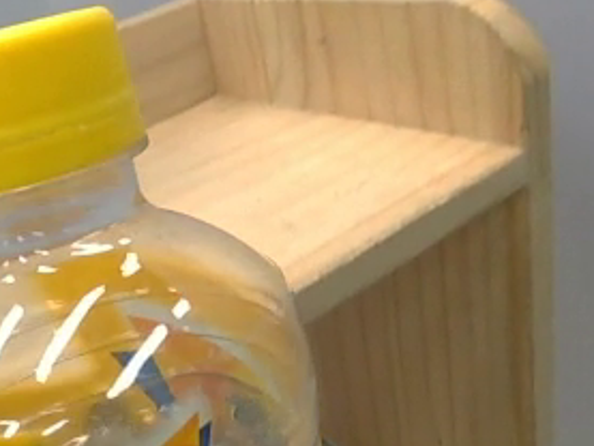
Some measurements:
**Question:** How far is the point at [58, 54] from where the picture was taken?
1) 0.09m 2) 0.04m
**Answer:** 1

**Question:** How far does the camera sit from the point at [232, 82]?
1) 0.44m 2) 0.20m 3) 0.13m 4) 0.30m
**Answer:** 1

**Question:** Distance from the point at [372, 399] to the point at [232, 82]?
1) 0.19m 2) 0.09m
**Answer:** 1

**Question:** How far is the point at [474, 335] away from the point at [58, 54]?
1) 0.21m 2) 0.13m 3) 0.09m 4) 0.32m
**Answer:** 4

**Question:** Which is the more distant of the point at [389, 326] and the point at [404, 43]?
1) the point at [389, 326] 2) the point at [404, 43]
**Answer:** 1

